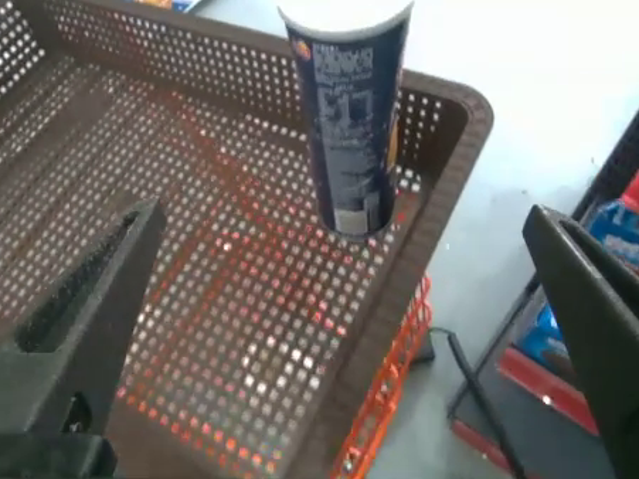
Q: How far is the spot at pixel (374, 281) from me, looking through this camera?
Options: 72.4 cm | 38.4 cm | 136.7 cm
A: 38.4 cm
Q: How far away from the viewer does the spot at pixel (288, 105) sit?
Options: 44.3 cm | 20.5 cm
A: 44.3 cm
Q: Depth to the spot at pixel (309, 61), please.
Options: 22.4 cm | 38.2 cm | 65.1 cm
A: 22.4 cm
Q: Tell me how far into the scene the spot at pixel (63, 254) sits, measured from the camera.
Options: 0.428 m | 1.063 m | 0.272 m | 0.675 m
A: 0.428 m
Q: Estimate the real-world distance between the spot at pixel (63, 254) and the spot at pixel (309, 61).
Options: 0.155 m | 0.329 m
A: 0.329 m
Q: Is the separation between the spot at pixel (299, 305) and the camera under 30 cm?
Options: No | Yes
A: No
